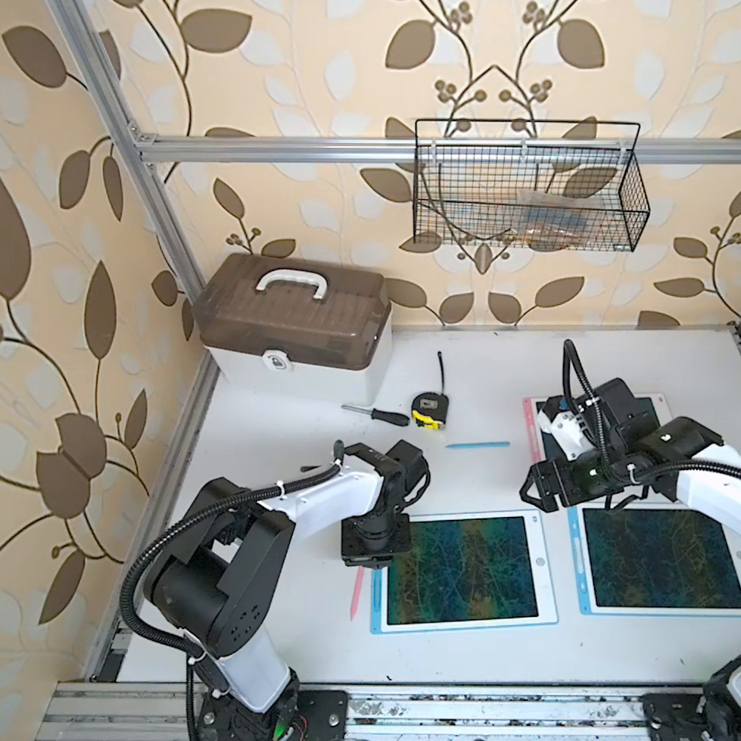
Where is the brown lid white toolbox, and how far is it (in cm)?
(319, 331), 94.5 cm
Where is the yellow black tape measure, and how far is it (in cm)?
(430, 411), 106.7 cm
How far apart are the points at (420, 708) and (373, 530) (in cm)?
26.1
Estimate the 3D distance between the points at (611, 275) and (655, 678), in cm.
74.2
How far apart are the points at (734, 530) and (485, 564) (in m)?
0.447
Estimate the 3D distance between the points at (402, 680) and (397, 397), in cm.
50.5
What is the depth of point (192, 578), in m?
0.482
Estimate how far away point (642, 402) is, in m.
1.101
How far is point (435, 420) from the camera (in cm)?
105.0
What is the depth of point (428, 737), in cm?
75.0
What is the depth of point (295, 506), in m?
0.523
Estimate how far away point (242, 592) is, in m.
0.463
